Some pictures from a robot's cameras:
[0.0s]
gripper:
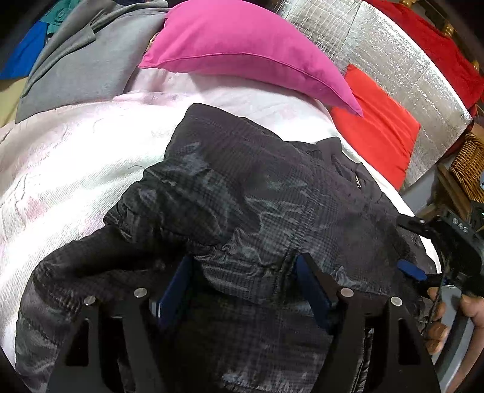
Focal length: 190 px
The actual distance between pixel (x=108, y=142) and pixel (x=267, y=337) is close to 23.7 cm.
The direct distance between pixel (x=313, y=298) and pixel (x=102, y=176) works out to 18.8 cm.
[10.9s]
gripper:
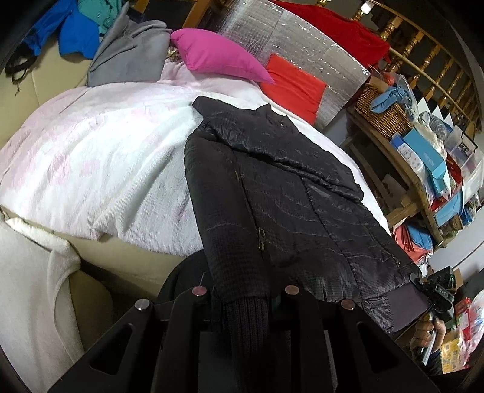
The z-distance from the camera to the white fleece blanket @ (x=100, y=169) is 20.6 cm.
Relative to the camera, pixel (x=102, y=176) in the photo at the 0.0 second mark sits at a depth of 13.5 cm.
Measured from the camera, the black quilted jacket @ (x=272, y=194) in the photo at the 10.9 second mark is 26.4 cm away.
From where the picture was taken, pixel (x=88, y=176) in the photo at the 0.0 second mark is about 13.1 cm away.
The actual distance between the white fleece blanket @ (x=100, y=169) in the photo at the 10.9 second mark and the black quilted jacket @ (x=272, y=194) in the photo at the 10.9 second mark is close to 25.5 cm.
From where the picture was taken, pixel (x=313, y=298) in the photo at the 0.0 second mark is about 8.1 cm away.
